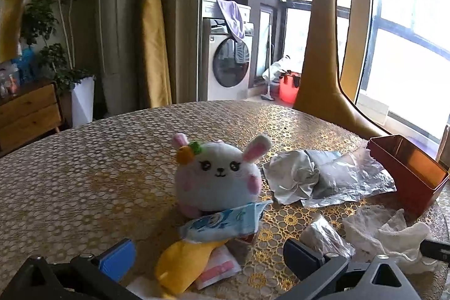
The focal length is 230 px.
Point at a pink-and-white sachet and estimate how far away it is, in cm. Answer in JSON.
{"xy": [218, 270], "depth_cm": 23.5}
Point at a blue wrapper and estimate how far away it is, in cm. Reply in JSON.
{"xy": [224, 223], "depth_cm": 21.8}
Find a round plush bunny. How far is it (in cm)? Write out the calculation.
Pixel: (217, 177)
Endpoints: (175, 175), (260, 177)
Apparent size = √((260 - 175)² + (177 - 175)²) = 85 px
Actual size ≈ 10.2 cm
Depth = focal length × actual size / apparent size = 230 × 10.2 / 85 = 27.6 cm
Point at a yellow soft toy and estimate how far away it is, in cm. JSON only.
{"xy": [187, 264], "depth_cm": 21.3}
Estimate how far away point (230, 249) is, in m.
0.266
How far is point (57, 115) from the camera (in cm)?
131.6
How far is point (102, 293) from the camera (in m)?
0.067
